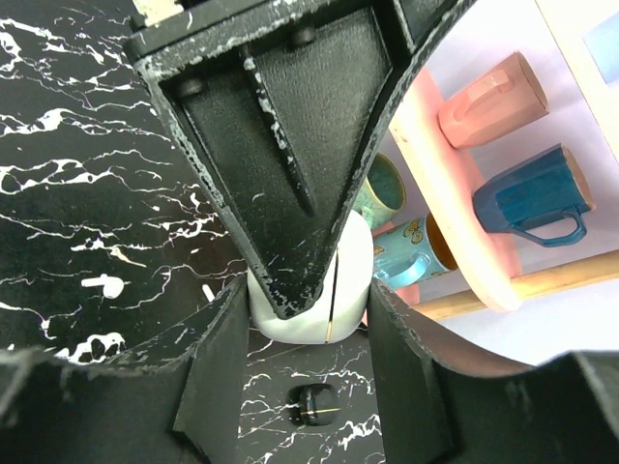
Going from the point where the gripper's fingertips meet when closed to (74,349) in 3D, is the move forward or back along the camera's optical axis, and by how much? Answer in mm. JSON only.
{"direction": "forward", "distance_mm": 153}

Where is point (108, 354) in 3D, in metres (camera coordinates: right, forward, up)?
(-0.173, 0.318, -0.100)

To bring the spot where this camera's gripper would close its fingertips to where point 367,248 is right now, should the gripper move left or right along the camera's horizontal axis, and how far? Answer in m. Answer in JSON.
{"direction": "right", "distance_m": 0.020}

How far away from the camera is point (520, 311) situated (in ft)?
1.85

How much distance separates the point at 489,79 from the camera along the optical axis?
1.357 ft

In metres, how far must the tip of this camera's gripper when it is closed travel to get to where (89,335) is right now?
0.25

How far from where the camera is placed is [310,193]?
0.10 meters

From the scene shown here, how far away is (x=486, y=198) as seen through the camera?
0.46 metres

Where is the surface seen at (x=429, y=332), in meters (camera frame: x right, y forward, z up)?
(0.028, 0.090, -0.023)

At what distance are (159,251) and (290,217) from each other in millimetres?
313

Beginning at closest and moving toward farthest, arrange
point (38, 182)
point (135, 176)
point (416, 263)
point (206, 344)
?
point (206, 344)
point (38, 182)
point (135, 176)
point (416, 263)

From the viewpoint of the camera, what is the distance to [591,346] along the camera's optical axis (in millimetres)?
505

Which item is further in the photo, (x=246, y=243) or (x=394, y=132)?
(x=394, y=132)

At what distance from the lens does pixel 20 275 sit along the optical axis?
0.29 m

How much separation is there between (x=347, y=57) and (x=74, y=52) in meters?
0.42

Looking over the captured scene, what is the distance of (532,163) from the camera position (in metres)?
0.42

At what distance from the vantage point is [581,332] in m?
0.51

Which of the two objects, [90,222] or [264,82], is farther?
[90,222]

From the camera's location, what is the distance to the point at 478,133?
46.4cm

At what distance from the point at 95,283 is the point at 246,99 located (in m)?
0.30

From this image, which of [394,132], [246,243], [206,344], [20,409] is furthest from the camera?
[394,132]

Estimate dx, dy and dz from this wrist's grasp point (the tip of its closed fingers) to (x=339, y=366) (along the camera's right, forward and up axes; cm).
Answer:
(3.6, 34.3, -15.1)

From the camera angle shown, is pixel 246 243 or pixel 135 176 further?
pixel 135 176

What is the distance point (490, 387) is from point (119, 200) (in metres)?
0.39

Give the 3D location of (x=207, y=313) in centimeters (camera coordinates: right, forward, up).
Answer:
(-3.0, 10.6, -2.2)

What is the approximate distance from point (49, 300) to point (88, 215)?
8.3 centimetres

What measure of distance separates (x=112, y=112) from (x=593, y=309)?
0.64m
